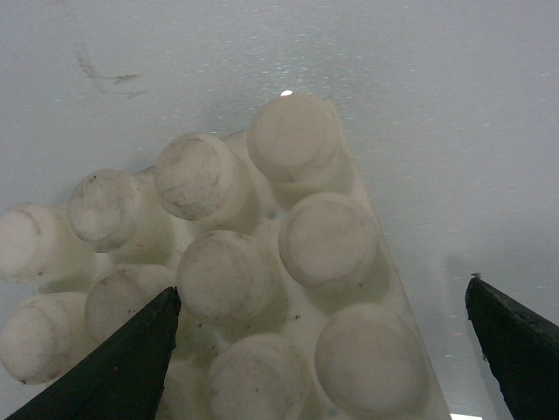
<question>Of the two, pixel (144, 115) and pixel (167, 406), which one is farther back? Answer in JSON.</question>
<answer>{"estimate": "pixel (144, 115)"}</answer>
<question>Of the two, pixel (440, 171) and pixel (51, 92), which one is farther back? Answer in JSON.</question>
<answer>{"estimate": "pixel (51, 92)"}</answer>
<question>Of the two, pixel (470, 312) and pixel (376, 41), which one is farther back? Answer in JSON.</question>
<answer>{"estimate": "pixel (376, 41)"}</answer>
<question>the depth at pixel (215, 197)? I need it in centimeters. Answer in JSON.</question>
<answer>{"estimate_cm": 9.6}</answer>
